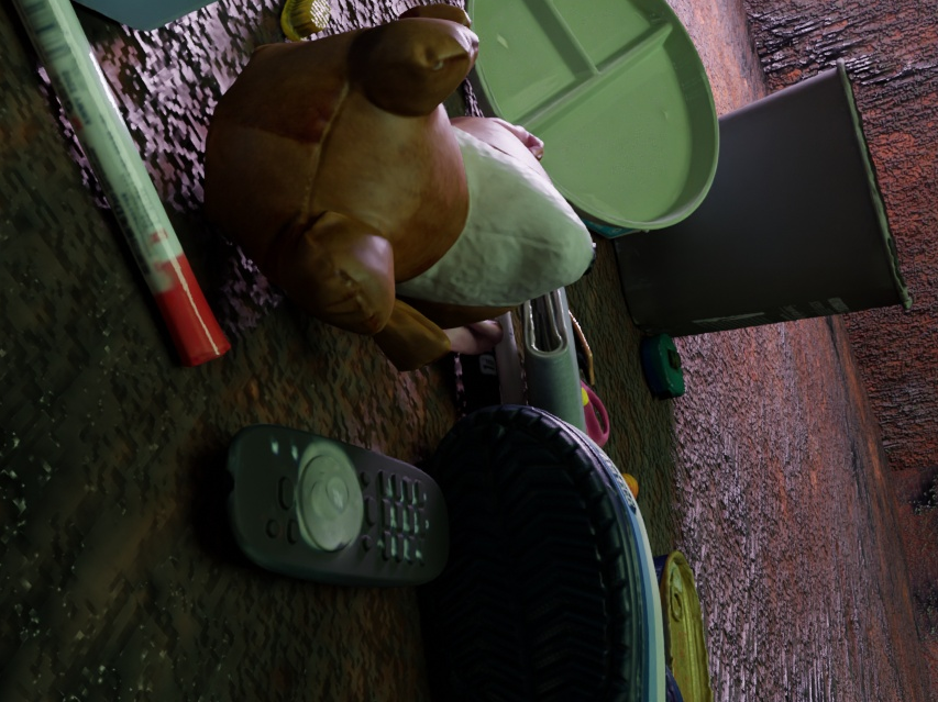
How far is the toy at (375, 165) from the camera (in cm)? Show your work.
Endpoints: (291, 42), (479, 353)
Physical size: about 15.1 cm
Apparent size = sqrt((479 - 291)^2 + (353 - 42)^2) = 363 px
Focal length: about 1010 px
Depth = focal length * physical size / apparent size = 1010 * 15.1 / 363 = 42.0 cm
